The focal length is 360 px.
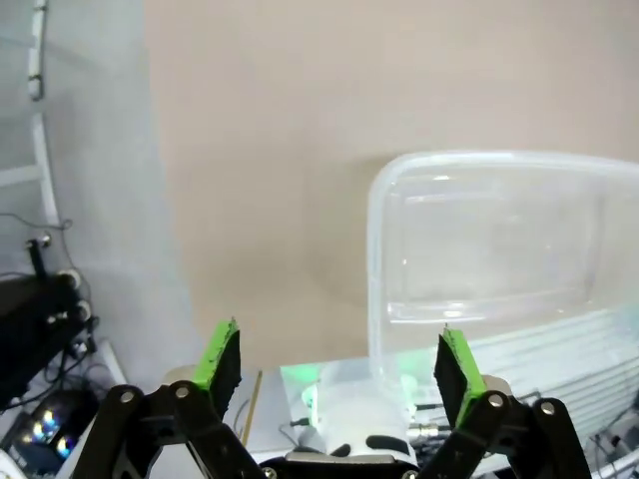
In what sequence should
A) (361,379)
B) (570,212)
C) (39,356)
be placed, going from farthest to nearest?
(39,356) > (361,379) > (570,212)

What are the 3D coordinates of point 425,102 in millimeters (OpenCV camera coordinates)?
(102, -136, 318)

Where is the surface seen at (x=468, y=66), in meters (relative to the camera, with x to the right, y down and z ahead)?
(0.147, -0.176, 0.307)

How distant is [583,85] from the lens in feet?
0.997

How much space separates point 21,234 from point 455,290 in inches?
68.09

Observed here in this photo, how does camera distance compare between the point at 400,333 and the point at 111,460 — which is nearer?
the point at 111,460

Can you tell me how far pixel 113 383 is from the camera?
1.455 meters

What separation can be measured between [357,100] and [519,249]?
234 mm

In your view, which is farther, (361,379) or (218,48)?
(361,379)

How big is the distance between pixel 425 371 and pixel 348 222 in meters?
0.334

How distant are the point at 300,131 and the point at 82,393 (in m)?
1.832

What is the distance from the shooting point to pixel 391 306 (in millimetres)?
375

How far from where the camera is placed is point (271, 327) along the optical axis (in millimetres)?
383

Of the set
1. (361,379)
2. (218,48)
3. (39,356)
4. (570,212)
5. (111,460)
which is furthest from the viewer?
(39,356)

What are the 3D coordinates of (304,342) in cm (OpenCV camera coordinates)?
(-1.7, 10.8, 38.8)

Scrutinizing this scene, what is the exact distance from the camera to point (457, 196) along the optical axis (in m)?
0.342

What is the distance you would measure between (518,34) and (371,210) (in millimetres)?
251

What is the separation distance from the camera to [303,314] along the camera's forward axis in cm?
37.9

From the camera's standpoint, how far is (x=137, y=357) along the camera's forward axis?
1407mm

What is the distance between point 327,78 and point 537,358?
0.591 meters

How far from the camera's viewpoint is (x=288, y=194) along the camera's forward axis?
344 millimetres

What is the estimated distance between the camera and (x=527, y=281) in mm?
366

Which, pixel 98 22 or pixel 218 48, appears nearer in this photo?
pixel 218 48
